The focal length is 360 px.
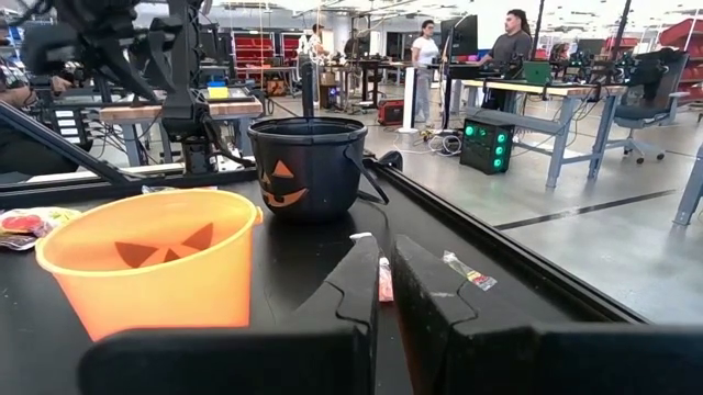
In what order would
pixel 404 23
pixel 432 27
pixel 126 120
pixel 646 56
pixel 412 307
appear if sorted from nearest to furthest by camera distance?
pixel 412 307 < pixel 126 120 < pixel 646 56 < pixel 432 27 < pixel 404 23

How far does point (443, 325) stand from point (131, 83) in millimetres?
487

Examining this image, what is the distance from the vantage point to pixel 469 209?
261.0 cm

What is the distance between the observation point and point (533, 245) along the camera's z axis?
6.999 feet

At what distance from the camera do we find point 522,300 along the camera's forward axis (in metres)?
0.357

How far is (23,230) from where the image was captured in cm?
48.6

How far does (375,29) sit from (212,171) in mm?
4918

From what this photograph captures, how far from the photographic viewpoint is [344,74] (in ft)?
16.897

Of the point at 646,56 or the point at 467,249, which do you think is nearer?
the point at 467,249

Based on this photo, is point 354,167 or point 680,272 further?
point 680,272

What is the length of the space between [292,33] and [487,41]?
2516mm

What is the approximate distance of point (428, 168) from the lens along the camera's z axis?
350.1 cm

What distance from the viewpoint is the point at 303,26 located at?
4868 millimetres

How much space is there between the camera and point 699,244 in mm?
2116

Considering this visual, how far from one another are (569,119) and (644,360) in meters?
3.098

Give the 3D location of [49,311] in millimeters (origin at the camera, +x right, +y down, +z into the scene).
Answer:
(-293, 113, 347)

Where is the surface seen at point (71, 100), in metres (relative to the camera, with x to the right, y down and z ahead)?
(-1.354, -0.469, 1.731)

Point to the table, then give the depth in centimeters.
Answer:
[529,87], 248.7 centimeters
